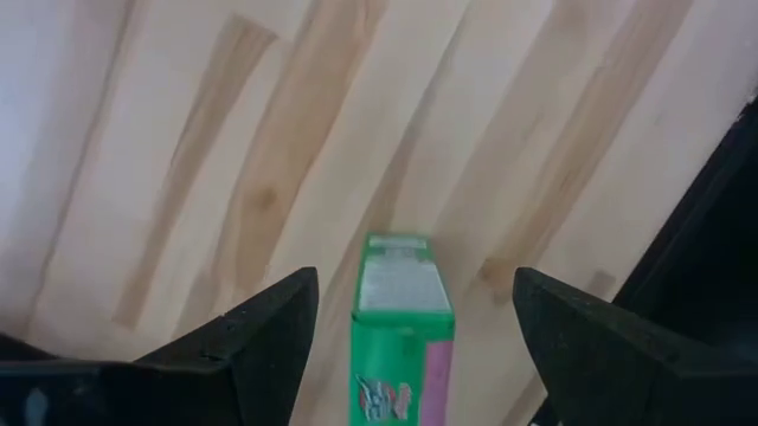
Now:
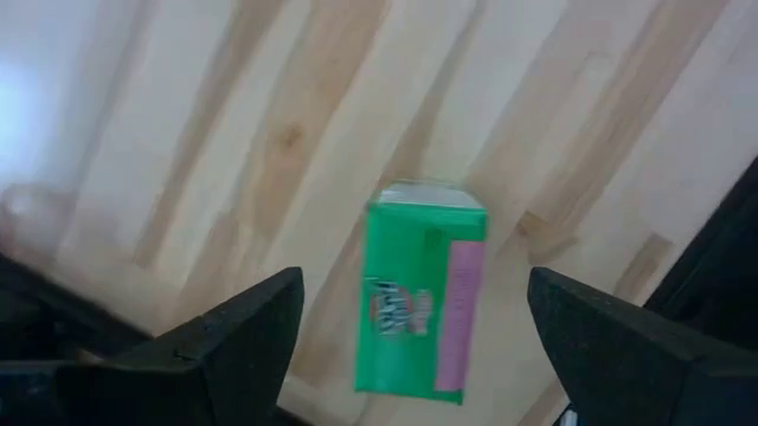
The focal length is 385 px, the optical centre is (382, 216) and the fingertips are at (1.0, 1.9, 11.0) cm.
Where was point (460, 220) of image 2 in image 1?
[432, 321]
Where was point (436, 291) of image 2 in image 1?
[415, 384]
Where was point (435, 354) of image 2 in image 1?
out of view
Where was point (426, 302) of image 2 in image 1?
[407, 392]
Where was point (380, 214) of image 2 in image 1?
[362, 321]
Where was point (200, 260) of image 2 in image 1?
[184, 316]
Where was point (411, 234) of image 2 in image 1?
[390, 338]
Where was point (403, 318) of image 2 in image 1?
[387, 407]
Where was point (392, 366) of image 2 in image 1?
out of view
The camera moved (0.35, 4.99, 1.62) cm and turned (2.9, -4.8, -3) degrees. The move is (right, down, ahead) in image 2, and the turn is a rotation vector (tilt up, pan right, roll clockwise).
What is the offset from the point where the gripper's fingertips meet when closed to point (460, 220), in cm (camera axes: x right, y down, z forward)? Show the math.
Match in image 1: (432, 321)
Lens distortion: small
With the camera's turn undone = (432, 321) rotated by (-2.9, 4.8, 3) degrees = (460, 347)
Parallax in y = 347 − 220 = 127 px
Pixels from centre = 347 − 216 = 131 px
Depth = (focal length × move down − pixels from centre × move ahead) / parallax = (385 × 4.99 − 131 × 1.62) / 127 = (1921.15 − 212.22) / 127 = 1708.93 / 127 = 13.5 cm
Right of the camera = (x − centre x) × depth / focal length = (460 − 382) × 13.5 / 385 = 2.7 cm
Down from the camera = (y − centre y) × depth / focal length = (220 − 216) × 13.5 / 385 = 0.1 cm
From the fingertips = (right, down, depth) − fingertips = (2.7, 0.1, 13.5) − (1.0, 1.9, 11.0) = (1.7, -1.8, 2.5) cm
Between the fingers? no
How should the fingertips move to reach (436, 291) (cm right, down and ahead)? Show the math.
Match in image 1: (415, 384)
Lens distortion: small
With the camera's turn undone = (415, 384) rotated by (-2.9, 4.8, 3) degrees = (439, 412)
Parallax in y = 412 − 291 = 121 px
Pixels from centre = 412 − 216 = 196 px
Depth = (focal length × move down − pixels from centre × move ahead) / parallax = (385 × 4.99 − 196 × 1.62) / 121 = (1921.15 − 317.52) / 121 = 1603.63 / 121 = 13.3 cm
Right of the camera = (x − centre x) × depth / focal length = (436 − 382) × 13.3 / 385 = 1.9 cm
Down from the camera = (y − centre y) × depth / focal length = (291 − 216) × 13.3 / 385 = 2.6 cm
From the fingertips = (right, down, depth) − fingertips = (1.9, 2.6, 13.3) − (1.0, 1.9, 11.0) = (0.9, 0.7, 2.3) cm
Between the fingers? no
